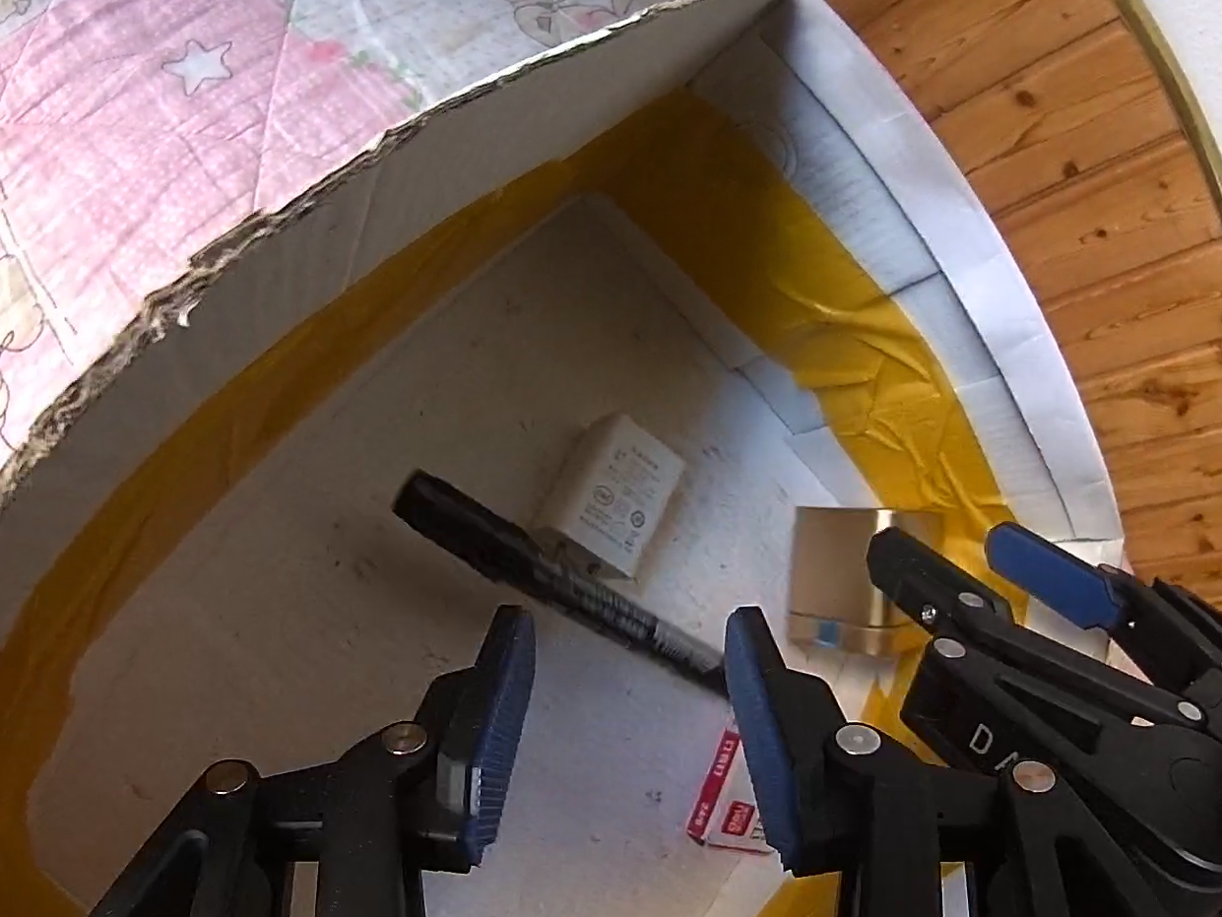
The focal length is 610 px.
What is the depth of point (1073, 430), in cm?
15.8
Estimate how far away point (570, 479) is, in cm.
17.7
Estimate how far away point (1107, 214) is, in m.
0.330
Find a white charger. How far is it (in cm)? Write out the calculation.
Position in the image: (602, 512)
Edge pixels: (576, 563), (645, 430)
Span in pixels = sqrt((645 - 576)^2 + (563 - 430)^2) = 150 px
Physical span: about 4.5 cm
Depth = focal length * physical span / span in pixels = 610 * 4.5 / 150 = 18.3 cm
